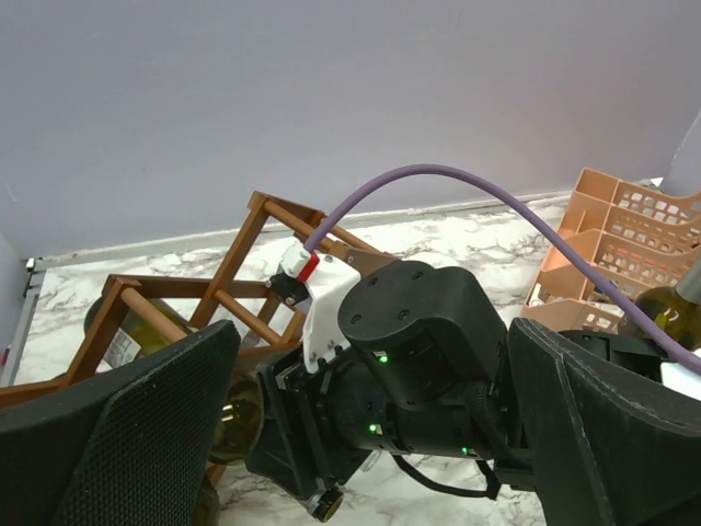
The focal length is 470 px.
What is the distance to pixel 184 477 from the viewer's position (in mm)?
112

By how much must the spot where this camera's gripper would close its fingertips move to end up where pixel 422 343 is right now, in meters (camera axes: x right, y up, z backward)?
(0.026, -0.016, -0.068)

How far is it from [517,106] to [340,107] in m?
0.294

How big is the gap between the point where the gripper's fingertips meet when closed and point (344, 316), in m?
0.096

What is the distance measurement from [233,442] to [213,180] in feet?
1.479

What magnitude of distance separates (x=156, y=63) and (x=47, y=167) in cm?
21.3

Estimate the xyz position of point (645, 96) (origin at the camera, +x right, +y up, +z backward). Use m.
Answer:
(0.521, 0.294, -0.789)

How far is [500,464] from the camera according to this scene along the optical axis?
9.07 inches

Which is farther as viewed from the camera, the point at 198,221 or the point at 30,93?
the point at 198,221

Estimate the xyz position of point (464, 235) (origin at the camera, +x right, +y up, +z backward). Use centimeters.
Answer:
(19.8, 4.8, -80.3)

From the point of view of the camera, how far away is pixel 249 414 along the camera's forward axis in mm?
388

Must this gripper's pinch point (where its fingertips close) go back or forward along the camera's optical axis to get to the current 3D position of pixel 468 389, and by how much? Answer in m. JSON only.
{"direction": "forward", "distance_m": 0.078}

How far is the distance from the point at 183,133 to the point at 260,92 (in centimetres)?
12.0

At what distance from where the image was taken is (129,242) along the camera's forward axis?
2.563 feet

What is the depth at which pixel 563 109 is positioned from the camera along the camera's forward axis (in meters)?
0.772

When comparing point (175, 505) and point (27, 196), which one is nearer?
point (175, 505)

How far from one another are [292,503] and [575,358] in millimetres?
479

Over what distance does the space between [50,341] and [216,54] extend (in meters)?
0.425

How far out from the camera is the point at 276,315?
1.993 feet

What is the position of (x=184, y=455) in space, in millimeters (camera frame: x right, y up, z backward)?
(-38, -44, -112)

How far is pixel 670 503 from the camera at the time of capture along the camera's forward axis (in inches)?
2.44

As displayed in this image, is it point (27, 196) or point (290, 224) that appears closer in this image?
point (290, 224)

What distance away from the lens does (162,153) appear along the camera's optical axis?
2.251 ft

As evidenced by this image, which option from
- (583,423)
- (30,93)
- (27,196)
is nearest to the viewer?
(583,423)

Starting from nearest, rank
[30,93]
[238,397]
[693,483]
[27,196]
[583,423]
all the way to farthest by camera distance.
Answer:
[693,483], [583,423], [238,397], [30,93], [27,196]

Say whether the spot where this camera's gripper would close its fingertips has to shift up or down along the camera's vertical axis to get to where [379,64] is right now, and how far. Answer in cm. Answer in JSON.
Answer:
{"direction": "up", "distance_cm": 29.4}

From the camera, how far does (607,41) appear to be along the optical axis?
2.288 feet
